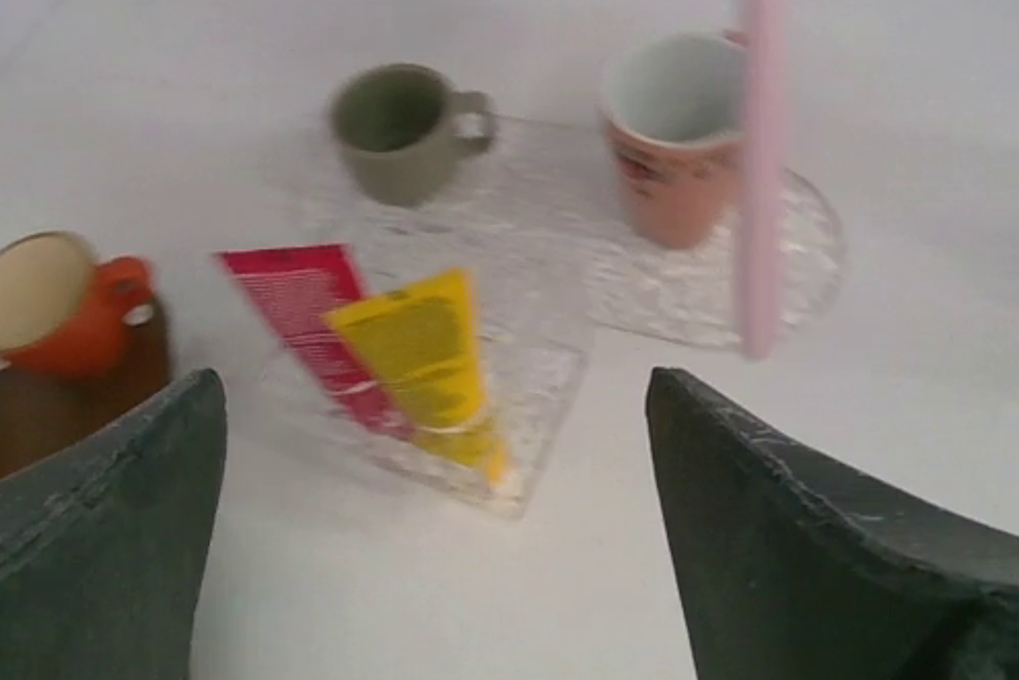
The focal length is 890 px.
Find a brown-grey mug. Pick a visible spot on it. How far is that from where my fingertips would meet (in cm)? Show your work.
Where the fingertips would meet: pixel (438, 391), depth ~ 14.9 cm
Brown-grey mug: pixel (396, 108), depth ~ 47.7 cm
Ahead = object depth - fingertip depth = 47.7 - 14.9 = 32.8 cm
Right of the fingertips ~ -2.6 cm
Down from the fingertips ~ -11.3 cm
Distance = sqrt(ahead**2 + right**2 + down**2) = sqrt(32.8**2 + (-2.6)**2 + (-11.3)**2) = 34.8 cm
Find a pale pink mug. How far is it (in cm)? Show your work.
Location: (670, 87)
Edge pixels: (673, 36), (673, 248)
Apparent span = 248 - 36 = 212 px
Real span ~ 10.0 cm
Depth = focal length * real span / apparent span = 890 * 10.0 / 212 = 42.0 cm
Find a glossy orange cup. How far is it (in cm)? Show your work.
Location: (46, 303)
Edge pixels: (30, 369), (78, 238)
Apparent span = sqrt((78 - 30)**2 + (369 - 238)**2) = 140 px
Real span ~ 6.4 cm
Depth = focal length * real span / apparent span = 890 * 6.4 / 140 = 40.7 cm
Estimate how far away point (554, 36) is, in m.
0.54
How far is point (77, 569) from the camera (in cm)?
8.8
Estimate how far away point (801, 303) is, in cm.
41.4
